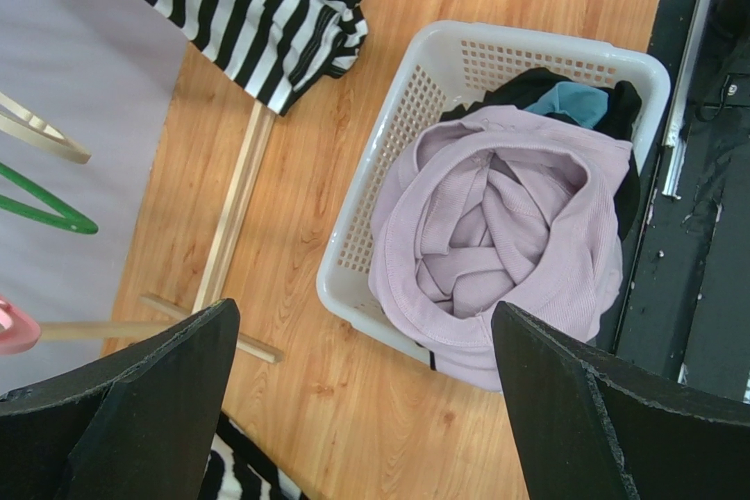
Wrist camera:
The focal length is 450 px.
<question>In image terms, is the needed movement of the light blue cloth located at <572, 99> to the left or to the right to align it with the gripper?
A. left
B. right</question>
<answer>A</answer>
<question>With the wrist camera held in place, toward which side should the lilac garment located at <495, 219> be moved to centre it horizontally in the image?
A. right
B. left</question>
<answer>B</answer>
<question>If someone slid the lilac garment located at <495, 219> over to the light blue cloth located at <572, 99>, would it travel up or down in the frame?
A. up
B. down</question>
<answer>A</answer>
